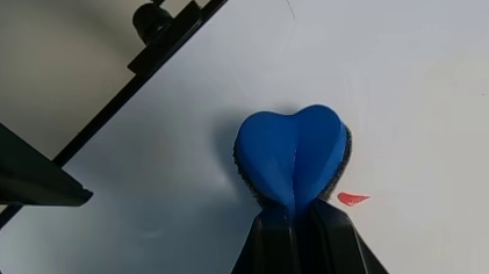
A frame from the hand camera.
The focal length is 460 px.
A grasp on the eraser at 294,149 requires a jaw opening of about 1.3 inches.
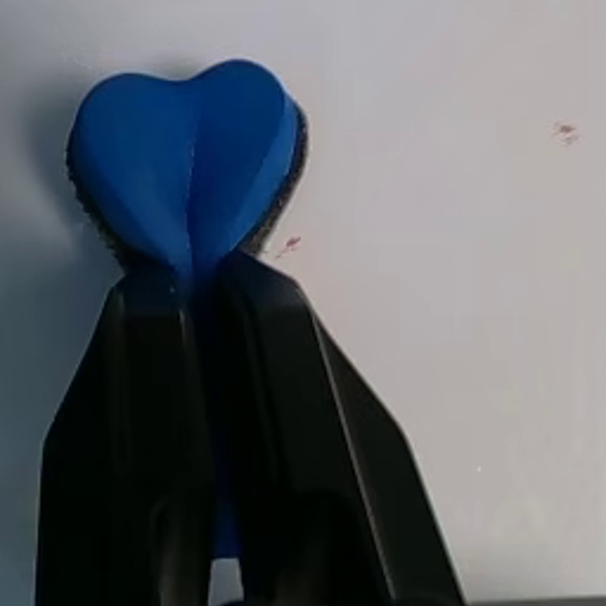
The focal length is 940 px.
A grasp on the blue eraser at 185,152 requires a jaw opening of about 1.4 inches.
